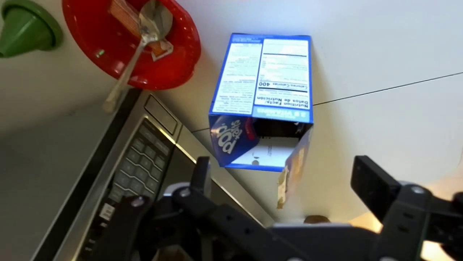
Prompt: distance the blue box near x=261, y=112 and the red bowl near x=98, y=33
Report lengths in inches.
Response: 8.4

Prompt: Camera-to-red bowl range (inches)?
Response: 12.0

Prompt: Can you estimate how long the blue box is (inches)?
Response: 6.2

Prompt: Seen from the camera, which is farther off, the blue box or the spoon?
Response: spoon

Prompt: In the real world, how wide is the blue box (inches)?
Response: 3.7

